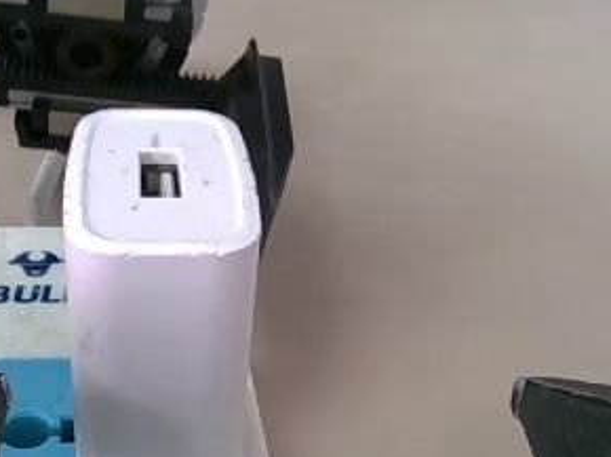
Assess if the spot at (11,268) is at a larger distance from the camera than the charger near (161,316).
=> yes
Pick the farther one: the spot at (308,434) or the spot at (228,415).
=> the spot at (308,434)
Find the depth of the spot at (116,182). [mm]
=> 108 mm
what depth is the spot at (66,15) at
[mm]
=> 192 mm
Depth reading at the spot at (95,394) (mm)?
=> 109 mm
Work out how far the charger near (161,316) is from the spot at (95,394). [mm]
=> 15 mm
If you measured straight from the spot at (308,434) to the spot at (11,268) with a ruler, what would you get (mm)?
=> 73 mm
